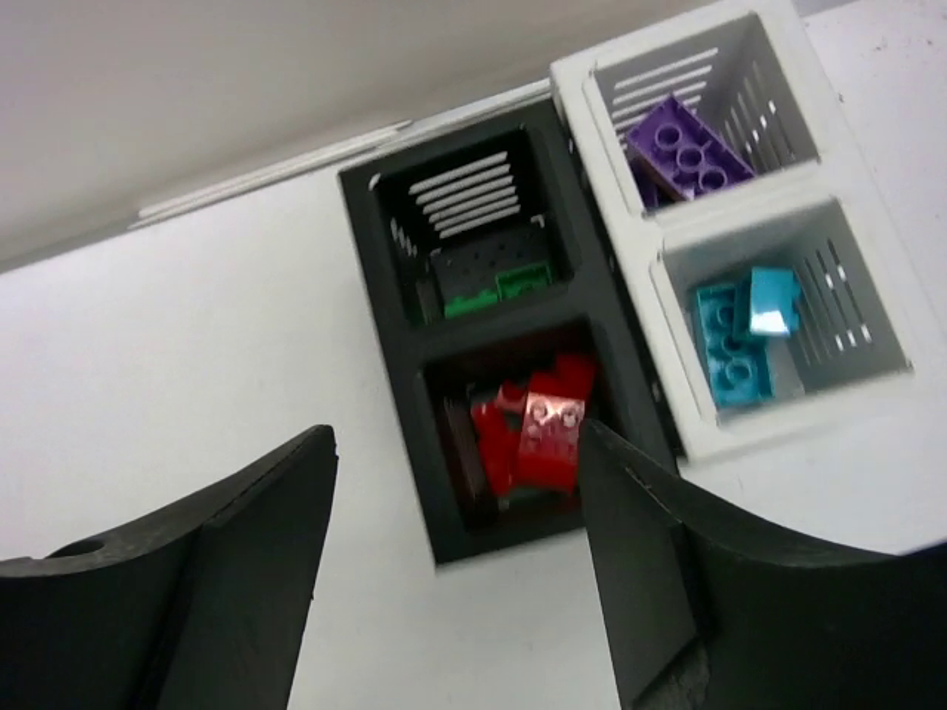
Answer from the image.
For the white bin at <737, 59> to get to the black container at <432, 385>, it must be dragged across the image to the left.
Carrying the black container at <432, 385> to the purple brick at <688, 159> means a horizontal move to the right in the frame.
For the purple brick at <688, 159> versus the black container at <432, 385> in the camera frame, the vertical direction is up.
